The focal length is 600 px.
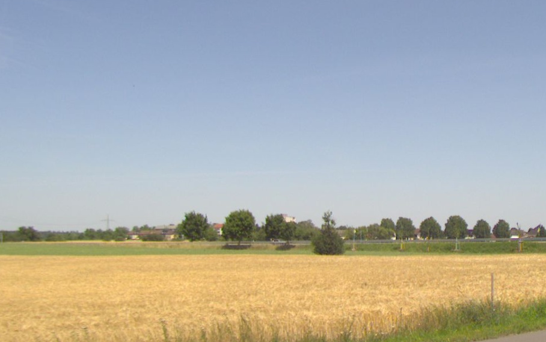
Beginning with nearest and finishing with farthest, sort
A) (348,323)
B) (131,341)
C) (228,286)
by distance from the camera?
(131,341)
(348,323)
(228,286)

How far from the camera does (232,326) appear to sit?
11.1 metres

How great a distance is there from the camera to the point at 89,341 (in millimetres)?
9718

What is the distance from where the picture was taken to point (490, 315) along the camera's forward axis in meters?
13.0

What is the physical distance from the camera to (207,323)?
1097 cm

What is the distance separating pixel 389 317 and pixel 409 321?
465 mm

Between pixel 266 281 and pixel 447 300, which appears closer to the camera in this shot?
pixel 447 300

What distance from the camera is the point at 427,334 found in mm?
11578

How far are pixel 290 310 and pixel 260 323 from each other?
2.18 metres

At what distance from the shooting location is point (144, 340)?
9.92 meters

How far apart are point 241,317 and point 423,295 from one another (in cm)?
618

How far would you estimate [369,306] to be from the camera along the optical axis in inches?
499

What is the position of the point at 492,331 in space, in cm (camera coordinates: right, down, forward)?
(449, 317, 1156)

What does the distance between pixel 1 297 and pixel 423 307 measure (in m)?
15.6

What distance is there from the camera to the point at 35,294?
22524mm

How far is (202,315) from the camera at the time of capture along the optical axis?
11.8 meters

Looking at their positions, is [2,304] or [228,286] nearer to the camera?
[2,304]

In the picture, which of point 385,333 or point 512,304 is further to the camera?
point 512,304

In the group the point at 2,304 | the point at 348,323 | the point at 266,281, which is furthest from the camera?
the point at 266,281

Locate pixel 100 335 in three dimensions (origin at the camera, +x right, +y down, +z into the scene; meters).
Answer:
(-2.75, 2.57, 10.06)

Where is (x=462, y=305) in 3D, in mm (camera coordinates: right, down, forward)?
(4419, 3012, 13293)

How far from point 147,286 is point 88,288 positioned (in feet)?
7.06

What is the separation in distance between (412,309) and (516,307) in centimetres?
351
